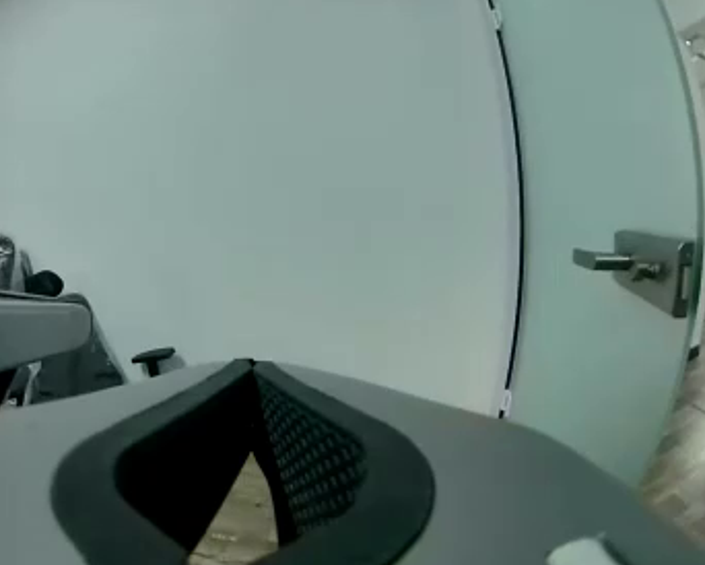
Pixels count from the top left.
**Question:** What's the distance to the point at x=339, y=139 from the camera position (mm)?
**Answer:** 1026 millimeters

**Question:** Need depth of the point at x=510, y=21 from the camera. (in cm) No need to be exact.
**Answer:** 81 centimeters

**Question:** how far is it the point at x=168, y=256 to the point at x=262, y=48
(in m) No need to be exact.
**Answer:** 0.90 meters

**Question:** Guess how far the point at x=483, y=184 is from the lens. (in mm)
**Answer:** 1082 millimeters

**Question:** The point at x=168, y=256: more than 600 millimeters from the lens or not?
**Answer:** Yes

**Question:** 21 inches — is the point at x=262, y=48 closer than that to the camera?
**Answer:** No

